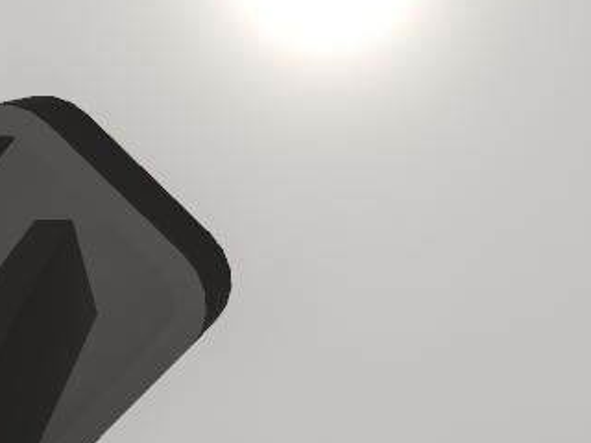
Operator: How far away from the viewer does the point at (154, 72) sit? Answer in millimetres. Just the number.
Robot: 222
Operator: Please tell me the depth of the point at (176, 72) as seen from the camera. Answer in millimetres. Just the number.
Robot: 221
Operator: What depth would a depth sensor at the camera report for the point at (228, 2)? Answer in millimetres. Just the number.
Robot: 212
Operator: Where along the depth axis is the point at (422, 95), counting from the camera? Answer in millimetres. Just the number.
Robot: 204
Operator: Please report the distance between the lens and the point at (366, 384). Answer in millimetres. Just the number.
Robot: 230
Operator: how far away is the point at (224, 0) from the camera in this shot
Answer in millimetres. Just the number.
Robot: 212
